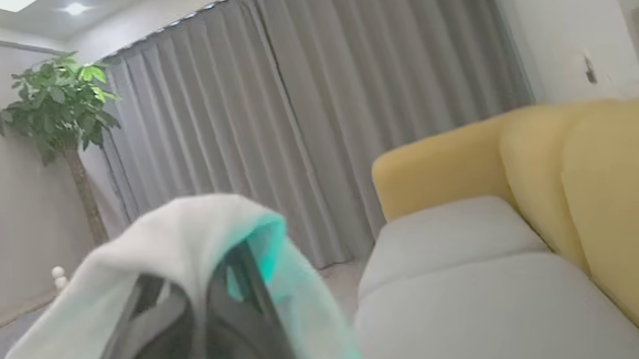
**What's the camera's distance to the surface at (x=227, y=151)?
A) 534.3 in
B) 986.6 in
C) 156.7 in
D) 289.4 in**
C) 156.7 in

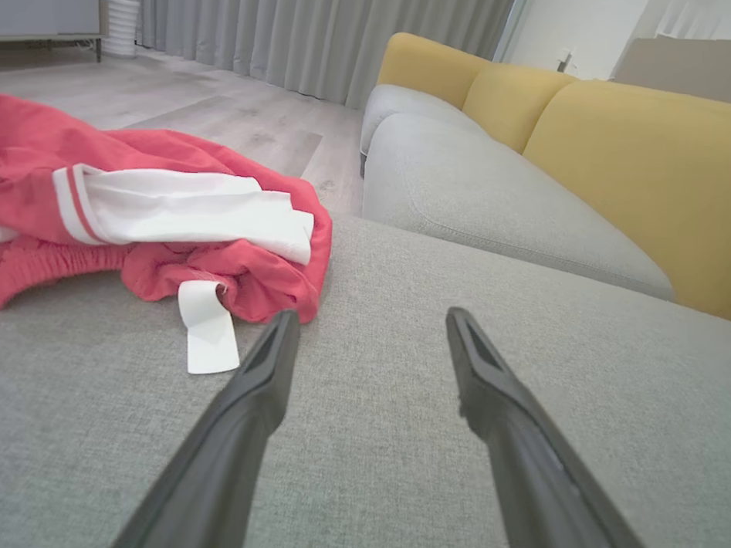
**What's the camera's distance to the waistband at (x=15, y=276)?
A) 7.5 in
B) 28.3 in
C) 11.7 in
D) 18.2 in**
A) 7.5 in

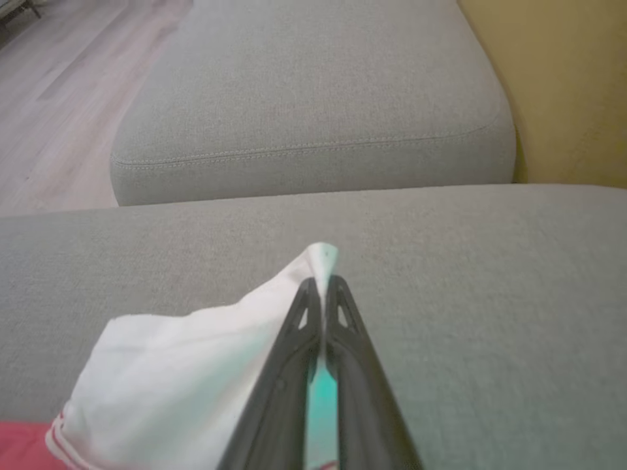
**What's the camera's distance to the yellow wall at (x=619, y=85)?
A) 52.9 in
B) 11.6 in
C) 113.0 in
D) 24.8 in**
B) 11.6 in

